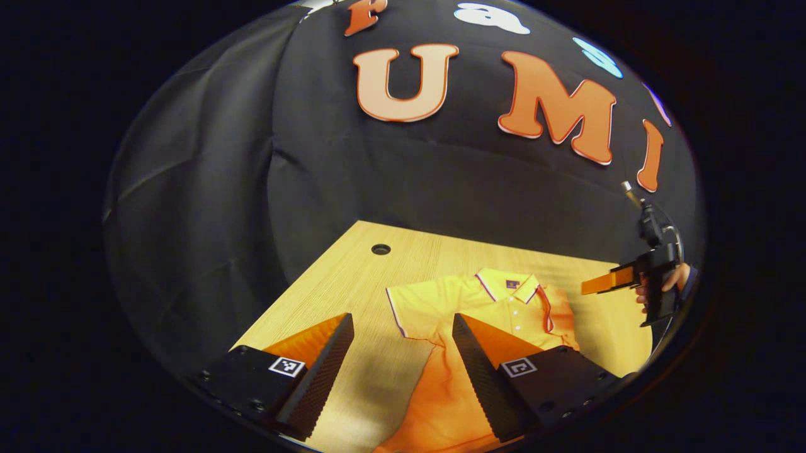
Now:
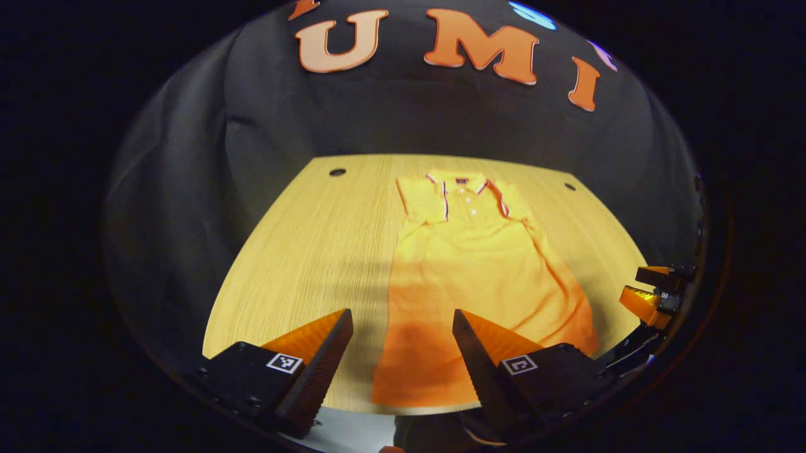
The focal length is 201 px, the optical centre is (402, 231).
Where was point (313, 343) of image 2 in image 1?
on the gripper
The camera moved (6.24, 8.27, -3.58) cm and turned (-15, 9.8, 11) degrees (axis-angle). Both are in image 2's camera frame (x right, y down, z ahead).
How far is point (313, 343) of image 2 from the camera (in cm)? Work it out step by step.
Same point in image 1: it moves with the camera, so can't triangulate
Depth by eye ≈ 8.9 cm
